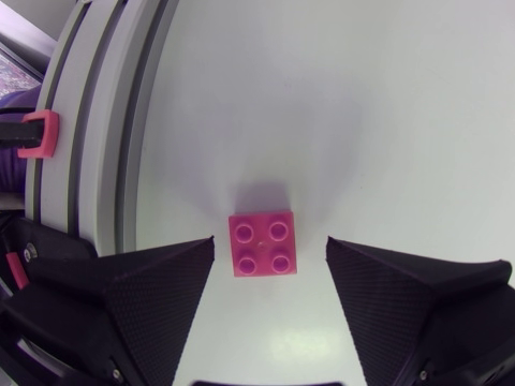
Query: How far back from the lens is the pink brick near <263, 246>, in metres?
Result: 0.114 metres
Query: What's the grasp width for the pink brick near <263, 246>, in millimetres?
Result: 30 millimetres
